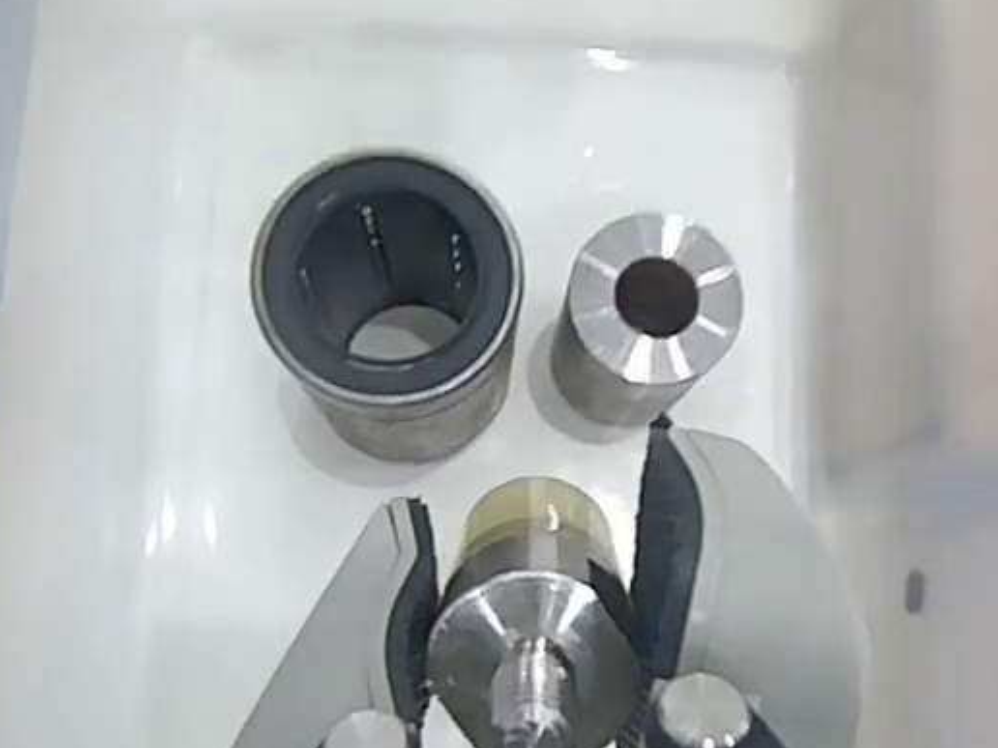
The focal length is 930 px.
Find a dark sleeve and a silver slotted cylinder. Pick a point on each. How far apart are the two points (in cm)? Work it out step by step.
Dark sleeve: pixel (387, 304), depth: about 23.8 cm
Silver slotted cylinder: pixel (648, 316), depth: about 20.1 cm
Gap in the image plane: about 6.5 cm
Depth gap = 23.8 - 20.1 = 3.7 cm
Straight-line distance = sqrt(gap in the image plane^2 + depth gap^2) = sqrt(6.5^2 + 3.7^2) = 7.5 cm
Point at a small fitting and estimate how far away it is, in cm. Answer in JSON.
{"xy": [521, 652], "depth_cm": 10.7}
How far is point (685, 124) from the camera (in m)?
0.26
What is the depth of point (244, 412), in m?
0.24
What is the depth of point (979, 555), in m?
0.17
